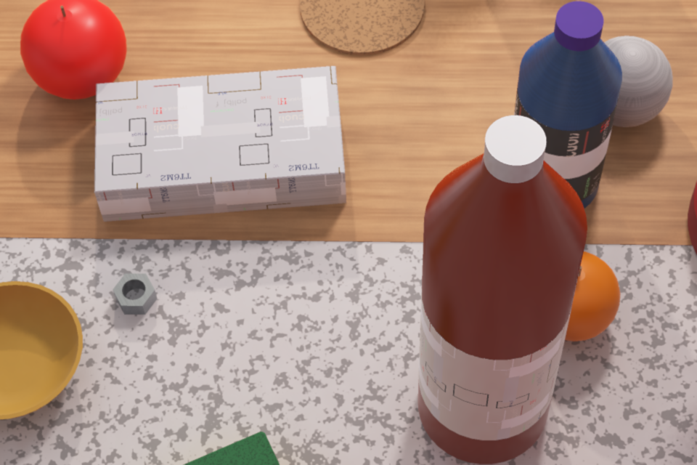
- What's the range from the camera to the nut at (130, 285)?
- Approx. 41.2 in
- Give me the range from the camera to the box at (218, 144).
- Approx. 41.9 in
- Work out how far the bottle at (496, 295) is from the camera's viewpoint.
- Approx. 30.7 in
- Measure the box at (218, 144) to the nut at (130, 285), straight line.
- Approx. 4.7 in
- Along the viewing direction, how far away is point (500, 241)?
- Approx. 30.0 in
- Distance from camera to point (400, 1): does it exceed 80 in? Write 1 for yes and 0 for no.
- 0
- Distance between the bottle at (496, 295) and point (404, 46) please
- Approx. 16.5 in
